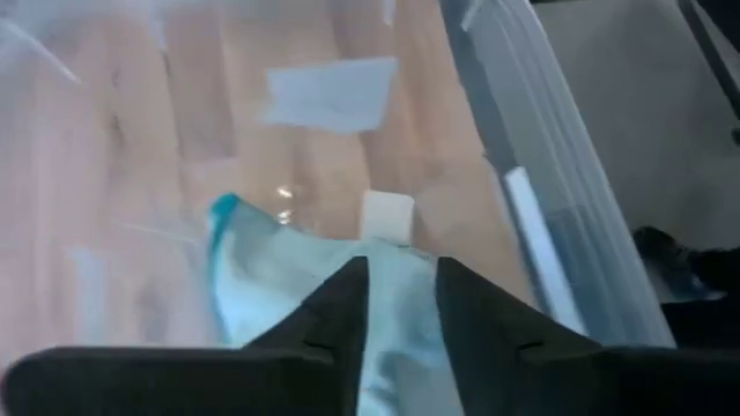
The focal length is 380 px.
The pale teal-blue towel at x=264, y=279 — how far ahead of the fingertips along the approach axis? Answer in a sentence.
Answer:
Looking down the gripper's axis, the fingertips are behind the pale teal-blue towel at x=264, y=279 by 102 mm.
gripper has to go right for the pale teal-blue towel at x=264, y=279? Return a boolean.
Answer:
False
